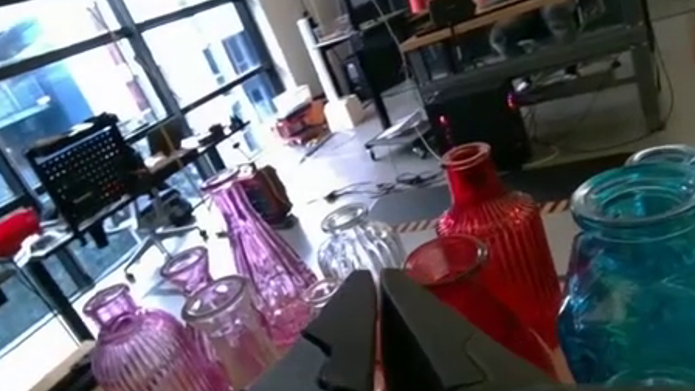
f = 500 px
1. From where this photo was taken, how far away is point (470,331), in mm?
Around 75 mm.
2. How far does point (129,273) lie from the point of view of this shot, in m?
Around 3.629 m.
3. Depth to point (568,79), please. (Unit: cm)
Around 311.4 cm.
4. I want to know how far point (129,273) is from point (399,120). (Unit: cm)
Around 236.7 cm.
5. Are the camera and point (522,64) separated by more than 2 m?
Yes.
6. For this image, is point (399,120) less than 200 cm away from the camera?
No.
